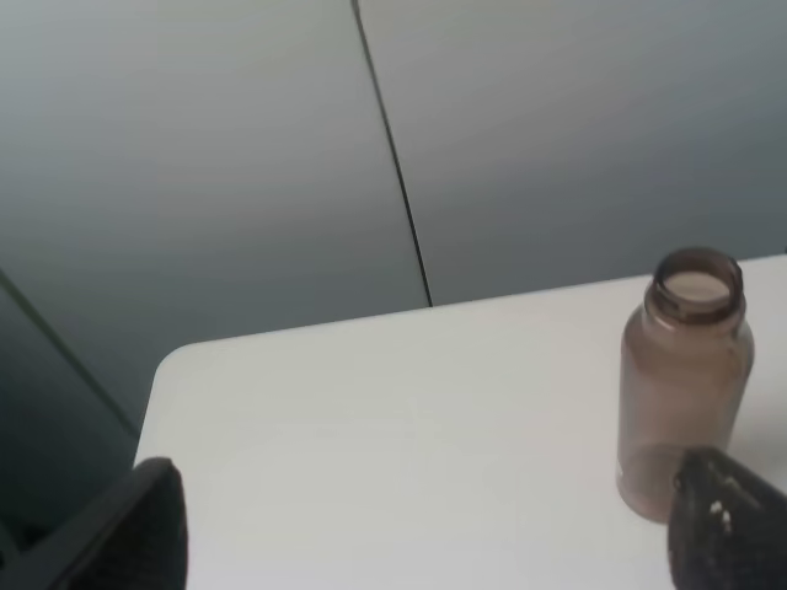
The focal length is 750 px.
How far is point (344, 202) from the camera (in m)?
0.726
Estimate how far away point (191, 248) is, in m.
0.771
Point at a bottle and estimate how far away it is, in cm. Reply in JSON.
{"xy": [686, 349], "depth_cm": 36.5}
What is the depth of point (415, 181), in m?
0.711
